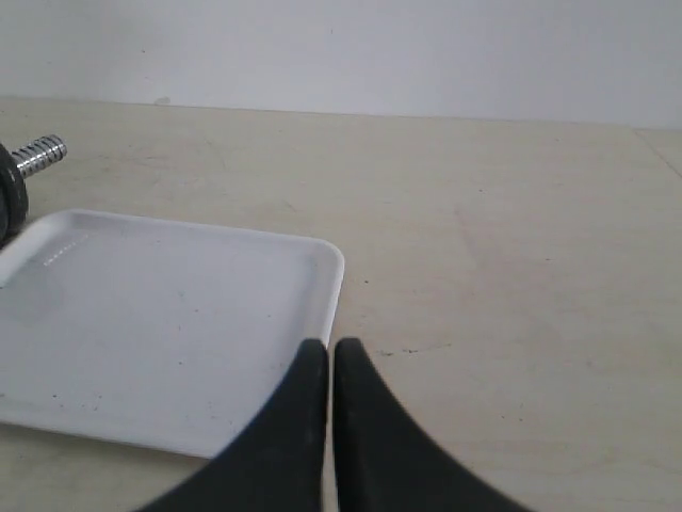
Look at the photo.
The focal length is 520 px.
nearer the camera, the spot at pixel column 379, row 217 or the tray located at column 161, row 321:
tray located at column 161, row 321
